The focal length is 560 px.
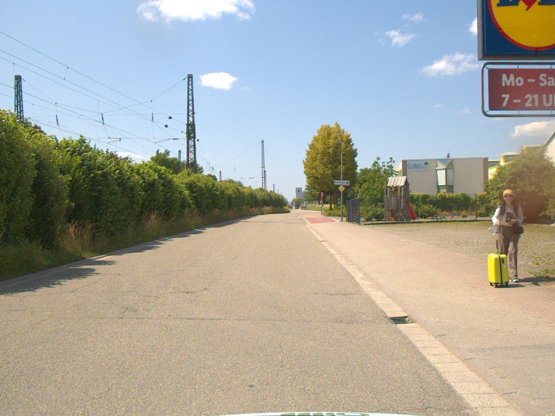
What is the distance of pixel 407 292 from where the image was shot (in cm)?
949

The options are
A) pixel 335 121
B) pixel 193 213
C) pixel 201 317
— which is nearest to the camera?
pixel 201 317

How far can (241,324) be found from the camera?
7095 mm

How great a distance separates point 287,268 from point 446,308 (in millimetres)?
5732

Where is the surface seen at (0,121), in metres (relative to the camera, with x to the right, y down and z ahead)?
(-5.99, -1.78, 12.28)

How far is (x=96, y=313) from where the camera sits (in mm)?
7764

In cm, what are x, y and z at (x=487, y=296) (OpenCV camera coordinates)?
(326, 132, 860)

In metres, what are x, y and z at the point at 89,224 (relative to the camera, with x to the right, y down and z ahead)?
(-5.99, 0.50, 18.07)

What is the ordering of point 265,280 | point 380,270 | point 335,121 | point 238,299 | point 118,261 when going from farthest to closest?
1. point 335,121
2. point 118,261
3. point 380,270
4. point 265,280
5. point 238,299

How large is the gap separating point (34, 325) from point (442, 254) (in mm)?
10940

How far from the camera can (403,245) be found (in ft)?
60.1

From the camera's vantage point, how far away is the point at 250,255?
16.6 meters

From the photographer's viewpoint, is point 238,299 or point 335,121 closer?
point 238,299

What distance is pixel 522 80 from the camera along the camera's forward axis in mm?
9737

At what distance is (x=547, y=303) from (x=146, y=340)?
544 cm

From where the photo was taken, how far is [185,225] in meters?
31.5

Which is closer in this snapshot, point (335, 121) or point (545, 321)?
point (545, 321)

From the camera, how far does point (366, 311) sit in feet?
26.7

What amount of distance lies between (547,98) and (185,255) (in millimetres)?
10656

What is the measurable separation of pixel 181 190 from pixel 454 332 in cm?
2926

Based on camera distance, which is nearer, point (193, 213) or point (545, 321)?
point (545, 321)

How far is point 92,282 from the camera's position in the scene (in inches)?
427

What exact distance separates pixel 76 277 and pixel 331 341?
23.4 ft
